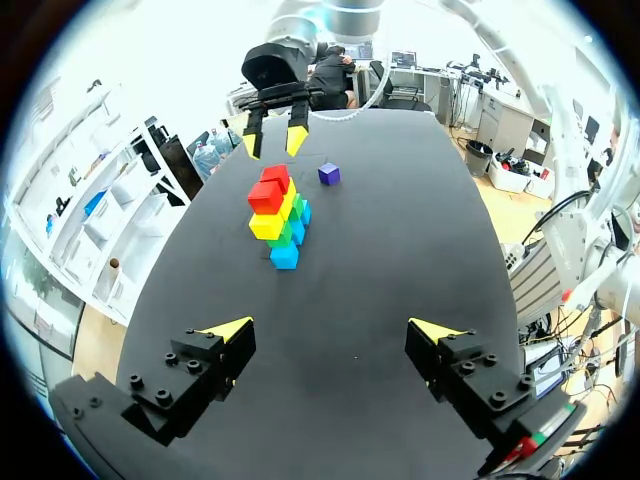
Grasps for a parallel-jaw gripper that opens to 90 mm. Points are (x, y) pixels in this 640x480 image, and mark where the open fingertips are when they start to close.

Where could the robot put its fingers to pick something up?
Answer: [[311, 179], [347, 180]]

